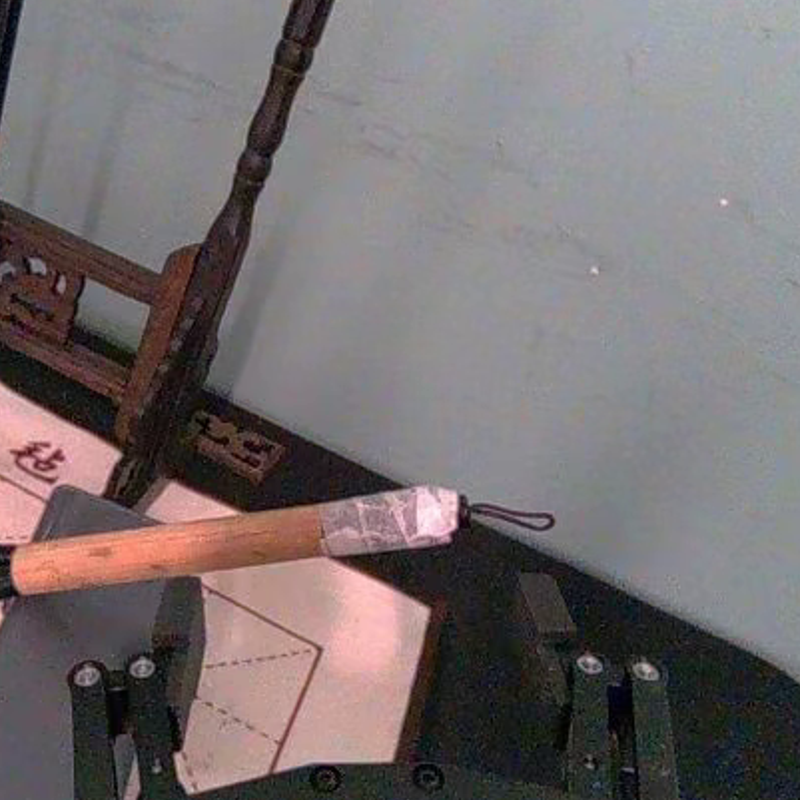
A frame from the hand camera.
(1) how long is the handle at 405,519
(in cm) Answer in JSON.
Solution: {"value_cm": 11.5}
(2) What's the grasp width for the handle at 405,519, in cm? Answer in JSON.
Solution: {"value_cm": 1.3}
